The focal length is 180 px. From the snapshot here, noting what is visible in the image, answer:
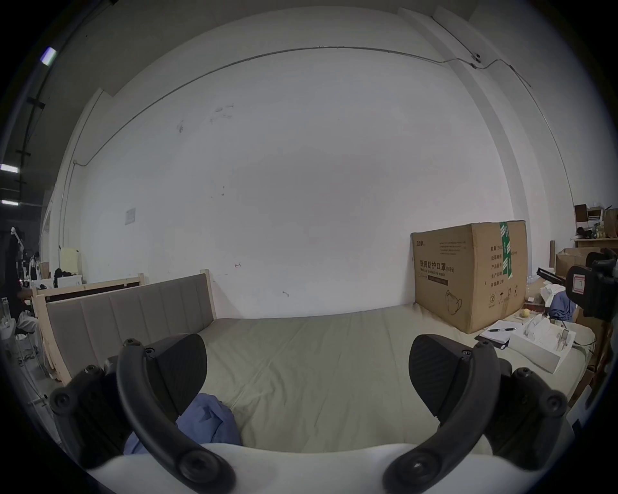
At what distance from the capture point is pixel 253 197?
1.250 m

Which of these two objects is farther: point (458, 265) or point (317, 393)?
point (458, 265)

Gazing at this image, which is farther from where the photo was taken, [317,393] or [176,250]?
[176,250]

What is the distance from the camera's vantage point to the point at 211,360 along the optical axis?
0.639 m

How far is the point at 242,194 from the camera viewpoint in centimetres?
125.6

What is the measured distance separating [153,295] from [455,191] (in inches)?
84.61

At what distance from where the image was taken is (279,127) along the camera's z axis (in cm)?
124.1

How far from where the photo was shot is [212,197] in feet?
4.170

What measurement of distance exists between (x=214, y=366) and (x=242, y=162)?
52.79 inches

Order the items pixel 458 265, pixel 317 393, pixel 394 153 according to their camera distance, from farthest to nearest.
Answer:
pixel 394 153 > pixel 458 265 > pixel 317 393

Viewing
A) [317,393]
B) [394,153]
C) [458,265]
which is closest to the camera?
[317,393]

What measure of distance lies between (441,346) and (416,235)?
124.7 cm

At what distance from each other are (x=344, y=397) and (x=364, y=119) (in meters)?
1.700

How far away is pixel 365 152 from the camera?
1194 millimetres

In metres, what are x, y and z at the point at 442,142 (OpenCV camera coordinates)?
(1.155, -0.911, 1.132)

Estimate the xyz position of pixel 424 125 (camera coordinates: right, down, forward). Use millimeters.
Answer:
(998, -1067, 1144)

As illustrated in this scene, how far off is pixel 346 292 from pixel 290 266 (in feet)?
1.379

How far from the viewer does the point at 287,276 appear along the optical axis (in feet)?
4.035

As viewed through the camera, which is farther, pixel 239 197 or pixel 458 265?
pixel 239 197

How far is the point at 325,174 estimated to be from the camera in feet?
3.992

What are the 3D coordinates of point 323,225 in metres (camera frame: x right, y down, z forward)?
(0.093, -0.152, 1.217)

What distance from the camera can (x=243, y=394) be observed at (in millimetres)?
441

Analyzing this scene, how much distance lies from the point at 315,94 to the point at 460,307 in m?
1.841
